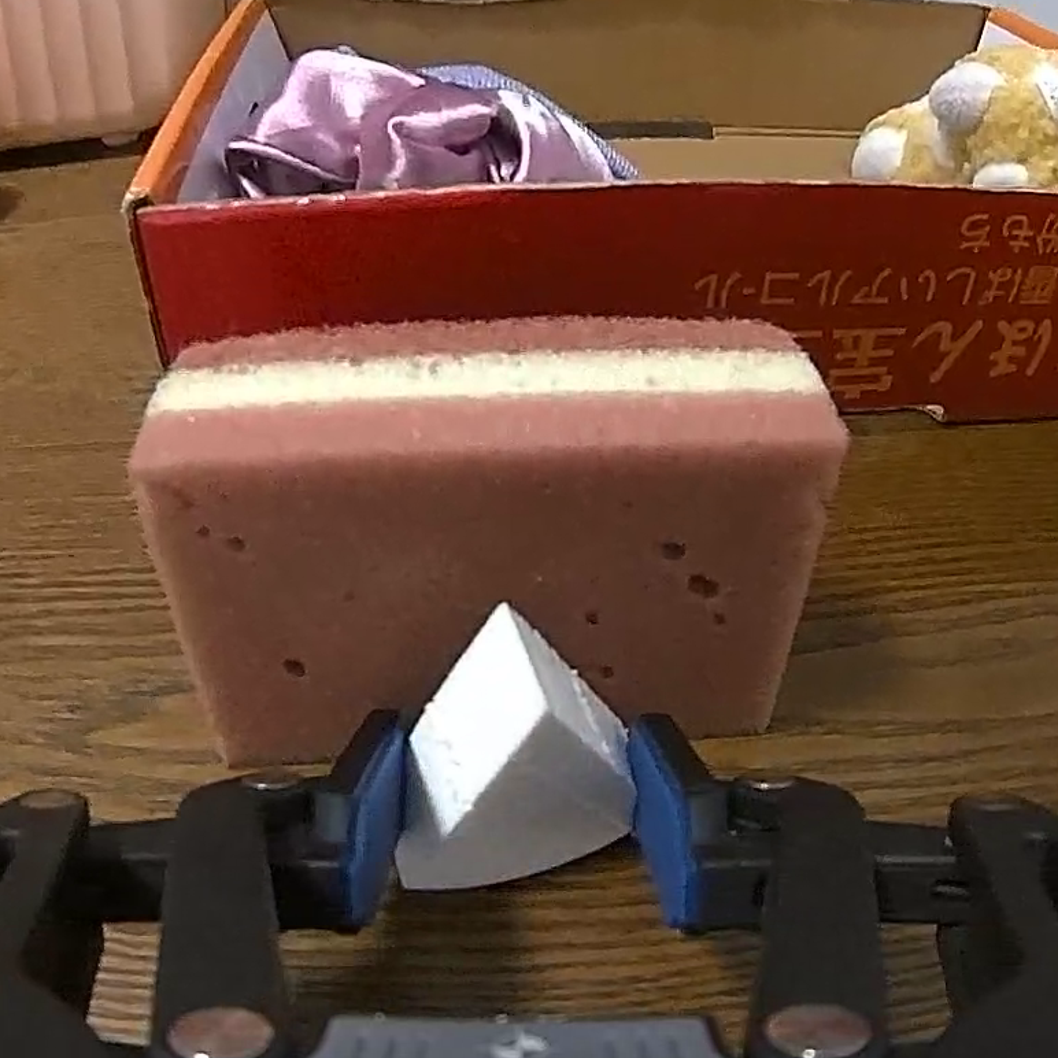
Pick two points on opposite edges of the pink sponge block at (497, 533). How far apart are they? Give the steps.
True size ≈ 9.6 cm
Opposite edges: (152, 556), (825, 513)
Apparent size = √((825 − 152)² + (556 − 513)²) = 674 px
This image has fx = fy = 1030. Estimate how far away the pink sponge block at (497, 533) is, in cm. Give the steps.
Depth = focal length × true size / apparent size = 1030 × 9.6 / 674 = 14.7 cm
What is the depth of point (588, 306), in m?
0.21
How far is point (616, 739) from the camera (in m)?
0.14
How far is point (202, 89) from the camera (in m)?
0.25
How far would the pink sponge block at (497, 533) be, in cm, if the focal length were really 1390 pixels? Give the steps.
Depth = focal length × true size / apparent size = 1390 × 9.6 / 674 = 19.8 cm
